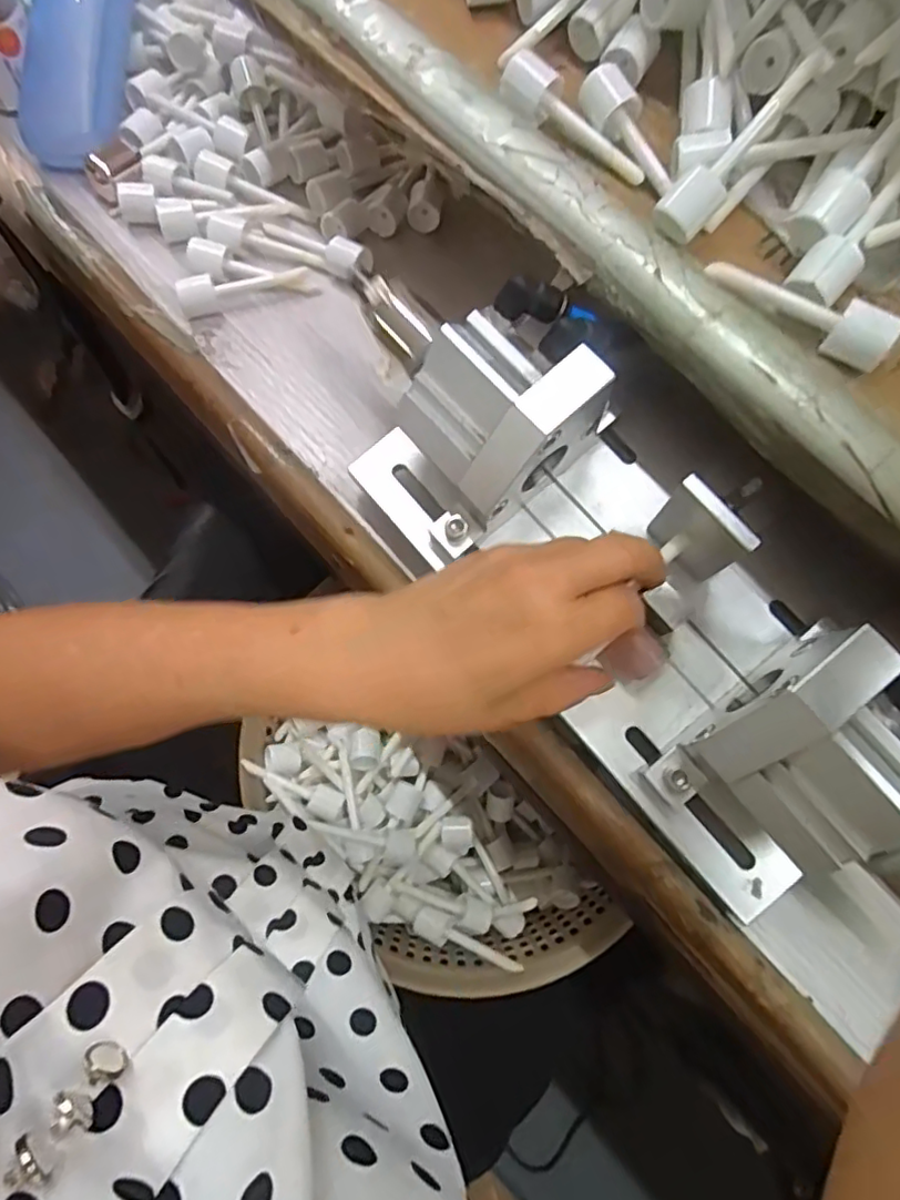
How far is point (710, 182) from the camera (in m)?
0.25
